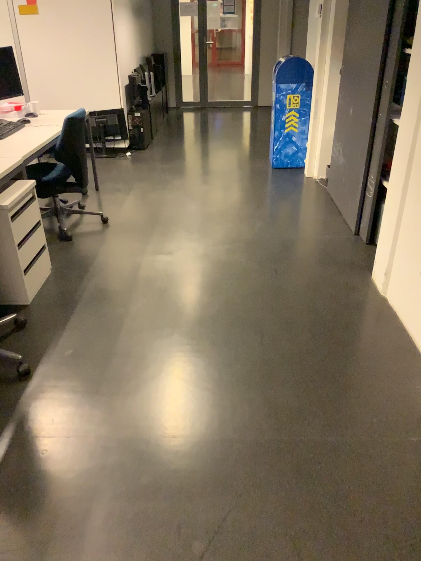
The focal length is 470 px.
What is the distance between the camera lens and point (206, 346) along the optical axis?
235 centimetres

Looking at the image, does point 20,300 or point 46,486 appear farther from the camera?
point 20,300

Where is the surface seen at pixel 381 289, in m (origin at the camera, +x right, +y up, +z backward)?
(1.02, -0.09, -2.76)

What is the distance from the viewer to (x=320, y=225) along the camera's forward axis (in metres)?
3.68

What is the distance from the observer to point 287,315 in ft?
8.45

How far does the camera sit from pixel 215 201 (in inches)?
164

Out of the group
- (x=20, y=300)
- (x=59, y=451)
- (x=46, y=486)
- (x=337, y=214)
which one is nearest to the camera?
(x=46, y=486)

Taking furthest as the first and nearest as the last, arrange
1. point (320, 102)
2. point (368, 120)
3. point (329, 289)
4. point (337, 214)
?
1. point (320, 102)
2. point (337, 214)
3. point (368, 120)
4. point (329, 289)

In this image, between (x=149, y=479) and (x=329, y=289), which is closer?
(x=149, y=479)

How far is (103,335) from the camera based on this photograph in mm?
2439

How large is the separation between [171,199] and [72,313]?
188cm

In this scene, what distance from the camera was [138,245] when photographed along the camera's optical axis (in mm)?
3396

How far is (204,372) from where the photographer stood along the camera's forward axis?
7.14ft

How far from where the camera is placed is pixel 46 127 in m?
3.59

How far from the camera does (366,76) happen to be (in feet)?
10.6

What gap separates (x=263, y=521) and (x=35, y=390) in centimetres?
114

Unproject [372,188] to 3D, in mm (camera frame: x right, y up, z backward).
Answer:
(1141, 601, -3262)

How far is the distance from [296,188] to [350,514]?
11.0ft

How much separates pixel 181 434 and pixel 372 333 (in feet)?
3.81

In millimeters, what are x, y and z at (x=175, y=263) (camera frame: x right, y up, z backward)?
(-231, 77, -3152)

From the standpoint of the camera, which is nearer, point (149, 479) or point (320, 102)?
point (149, 479)

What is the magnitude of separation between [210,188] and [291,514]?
3341mm

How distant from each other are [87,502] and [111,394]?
52 cm
